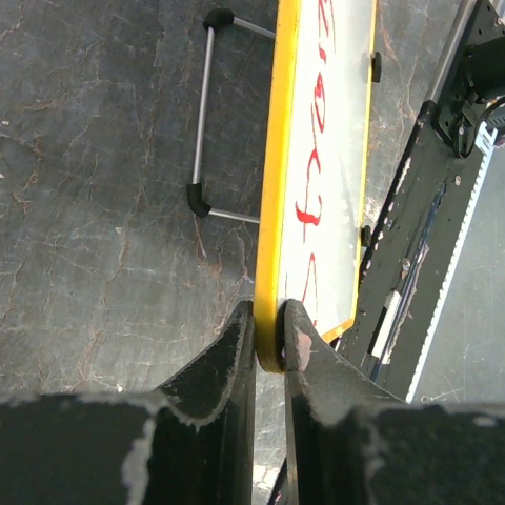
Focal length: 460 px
Prompt: find the forward offset of the yellow strip at pixel (288, 42) from the fingertips along the gripper's axis
Response: I'd say 50 mm.

Prompt: How much do the fingers need to go left or right to get in line with the yellow strip at pixel (288, 42)?
Response: My estimate is 6 mm to the right.

